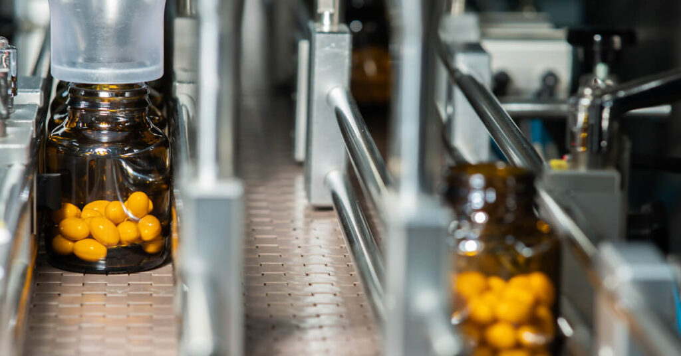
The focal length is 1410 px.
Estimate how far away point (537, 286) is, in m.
0.583
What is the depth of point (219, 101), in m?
0.553
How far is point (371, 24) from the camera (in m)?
1.140
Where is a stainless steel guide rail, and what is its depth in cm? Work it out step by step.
Location: (493, 117)
Opposite edges: (437, 41), (539, 171)
Span in pixels = sqrt((539 - 437)^2 + (171 - 41)^2) = 165 px
Actual span ≈ 8.3 cm
Distance from the camera = focal length * actual span / span in pixels = 1410 * 8.3 / 165 = 70.9 cm
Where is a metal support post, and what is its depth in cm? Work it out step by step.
Location: (321, 111)
Opposite edges: (317, 206), (331, 24)
Span in pixels = sqrt((331 - 317)^2 + (206 - 24)^2) = 183 px
Actual span ≈ 11.0 cm
Distance from the camera = focal length * actual span / span in pixels = 1410 * 11.0 / 183 = 84.8 cm
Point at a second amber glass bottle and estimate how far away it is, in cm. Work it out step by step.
Location: (109, 183)
Opposite edges: (109, 85), (110, 271)
Span in pixels = sqrt((110 - 109)^2 + (271 - 85)^2) = 186 px
Actual span ≈ 9.2 cm
Distance from the camera = focal length * actual span / span in pixels = 1410 * 9.2 / 186 = 69.7 cm
